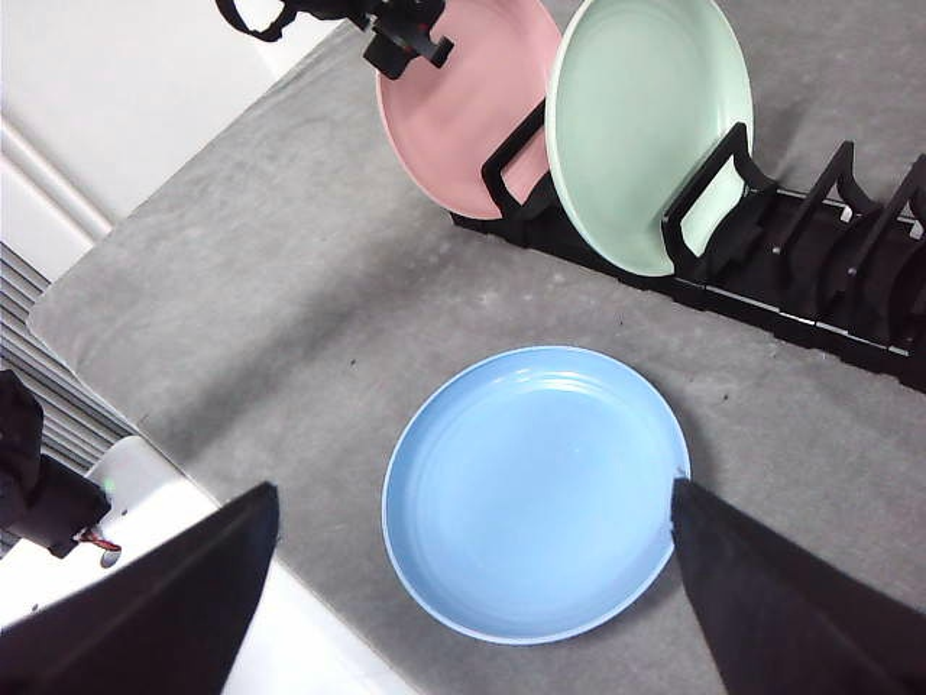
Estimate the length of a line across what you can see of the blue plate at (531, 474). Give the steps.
Actual span ≈ 19.5 cm
Edge pixels: (499, 641), (567, 348)
Apparent span = √((567 − 499)² + (641 − 348)²) = 301 px
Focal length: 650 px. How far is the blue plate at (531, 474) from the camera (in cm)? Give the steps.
Distance = focal length × actual span / apparent span = 650 × 19.5 / 301 = 42.1 cm
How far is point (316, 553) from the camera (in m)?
0.461
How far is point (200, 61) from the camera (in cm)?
151.9
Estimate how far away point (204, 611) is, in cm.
9.5
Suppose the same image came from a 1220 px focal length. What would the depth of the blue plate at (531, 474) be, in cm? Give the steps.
Distance = focal length × actual span / apparent span = 1220 × 19.5 / 301 = 79.0 cm
